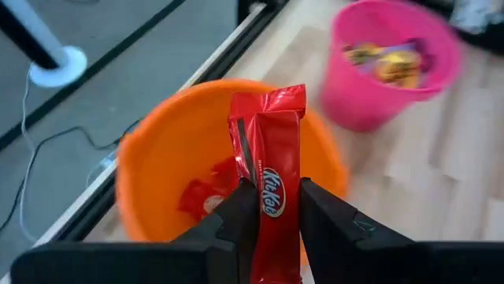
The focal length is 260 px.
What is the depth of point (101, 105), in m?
1.35
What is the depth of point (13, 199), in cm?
111.8
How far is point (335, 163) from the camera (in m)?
0.20
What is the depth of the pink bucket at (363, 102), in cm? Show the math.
Actual size: about 13.0 cm
Edge pixels: (330, 58), (454, 78)
Apparent size = sqrt((454 - 330)^2 + (78 - 58)^2) = 126 px
Distance from the camera = focal length * actual size / apparent size = 260 * 13.0 / 126 = 26.8 cm
